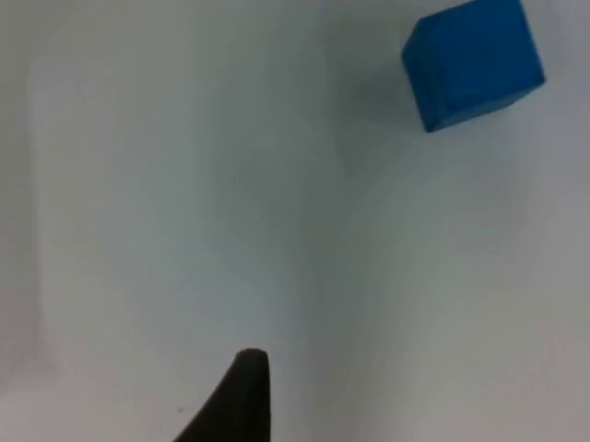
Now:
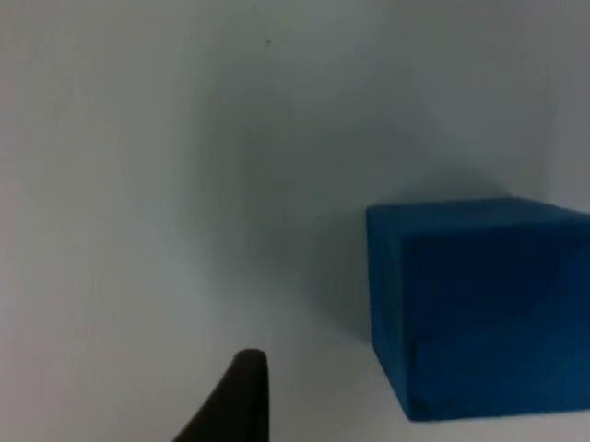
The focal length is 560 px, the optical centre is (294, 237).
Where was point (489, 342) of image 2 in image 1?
[476, 64]
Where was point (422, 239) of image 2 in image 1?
[426, 23]
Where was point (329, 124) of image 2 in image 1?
[365, 22]
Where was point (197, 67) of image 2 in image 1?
[288, 13]
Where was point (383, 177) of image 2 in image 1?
[403, 41]
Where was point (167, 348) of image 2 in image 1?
[310, 170]
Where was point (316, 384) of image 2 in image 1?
[400, 169]
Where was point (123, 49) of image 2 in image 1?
[249, 15]
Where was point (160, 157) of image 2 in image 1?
[280, 65]
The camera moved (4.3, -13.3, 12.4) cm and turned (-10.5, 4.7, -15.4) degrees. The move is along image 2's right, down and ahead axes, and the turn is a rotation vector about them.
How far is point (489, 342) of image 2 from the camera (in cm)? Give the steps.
Match in image 1: (476, 64)
Lens distortion: small
Without the rotation = (476, 64) rotated by (10.5, -4.7, 15.4) degrees = (492, 4)
Parallax in y = 4 - 342 = -338 px
Pixels from centre = 4 - 237 = -233 px
Depth = (focal length * move down - pixels from centre * move ahead) / parallax = (560 * (-13.3) - (-233) * 12.4) / (-338) = (-7448 - (-2889.2)) / (-338) = -4558.8 / (-338) = 13.5 cm
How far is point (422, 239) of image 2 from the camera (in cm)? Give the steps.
Match in image 1: (426, 23)
Lens distortion: small
Without the rotation = (426, 23) rotated by (10.5, -4.7, 15.4) degrees = (457, -56)
Parallax in y = -56 - 239 = -295 px
Pixels from centre = -56 - 237 = -293 px
Depth = (focal length * move down - pixels from centre * move ahead) / parallax = (560 * (-13.3) - (-293) * 12.4) / (-295) = (-7448 - (-3633.2)) / (-295) = -3814.8 / (-295) = 12.9 cm
